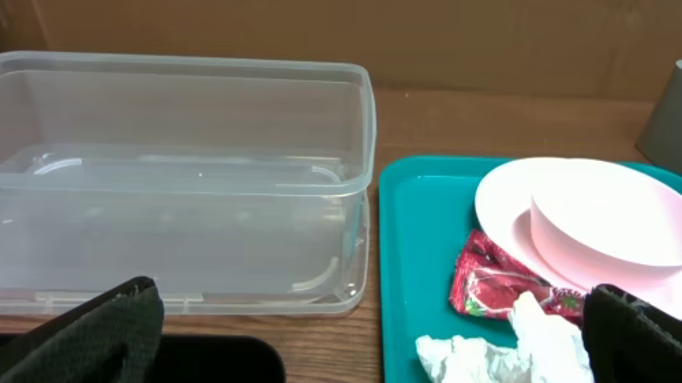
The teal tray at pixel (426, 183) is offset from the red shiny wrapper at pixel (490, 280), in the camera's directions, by 0.029 meters left, 0.054 meters up and 0.122 meters forward.
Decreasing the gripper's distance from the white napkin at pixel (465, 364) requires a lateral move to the right.
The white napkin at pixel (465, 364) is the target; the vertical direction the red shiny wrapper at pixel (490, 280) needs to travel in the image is down.
